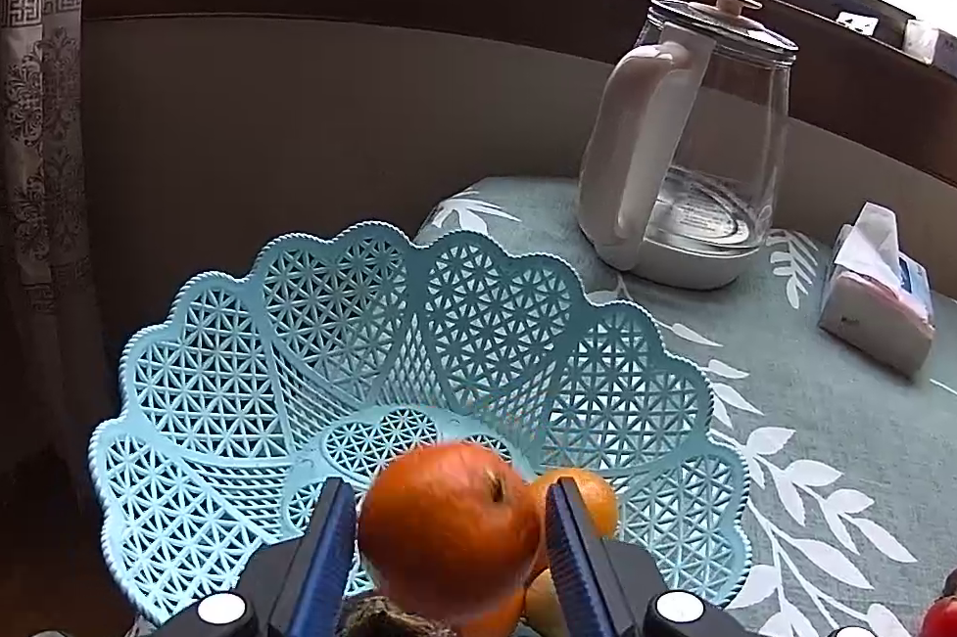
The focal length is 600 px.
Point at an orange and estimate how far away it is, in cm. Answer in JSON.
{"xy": [449, 523], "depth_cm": 10.1}
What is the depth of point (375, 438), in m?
0.25
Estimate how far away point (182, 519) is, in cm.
17.9
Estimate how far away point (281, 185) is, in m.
0.71
